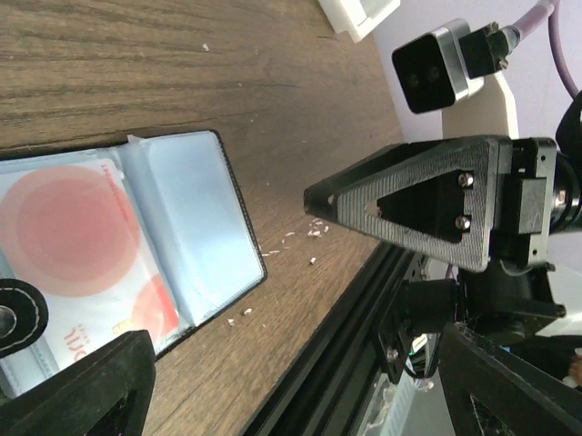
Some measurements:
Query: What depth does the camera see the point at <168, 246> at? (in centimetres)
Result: 17.6
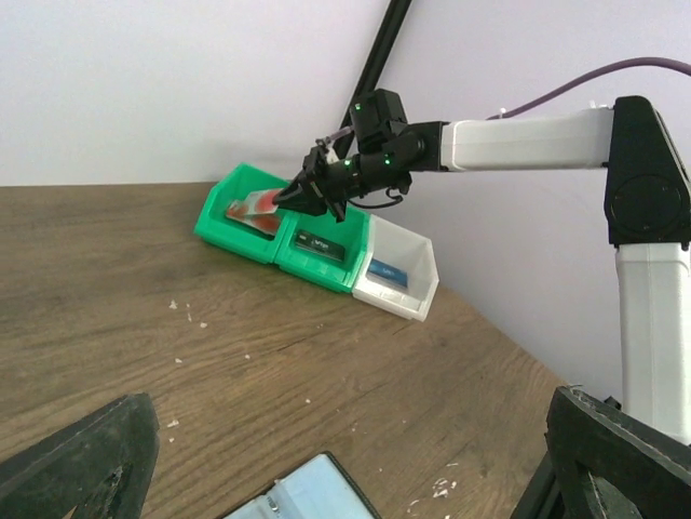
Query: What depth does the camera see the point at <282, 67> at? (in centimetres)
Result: 75.8
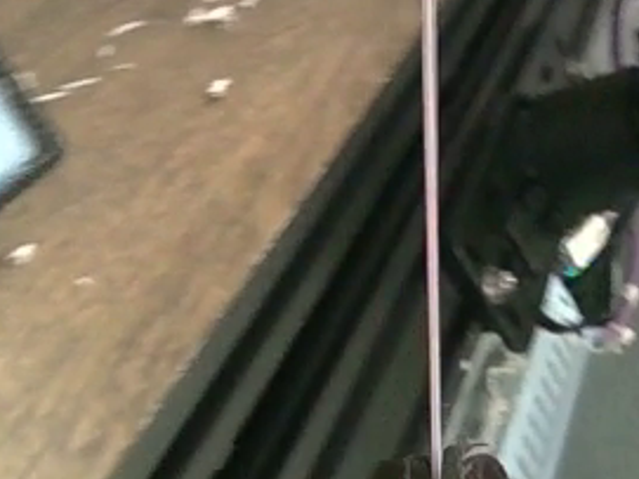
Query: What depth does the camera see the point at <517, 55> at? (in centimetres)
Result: 46.2
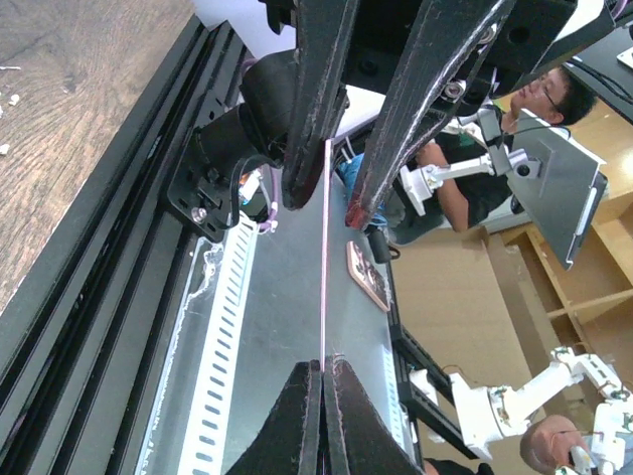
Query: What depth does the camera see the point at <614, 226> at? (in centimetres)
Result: 334.2
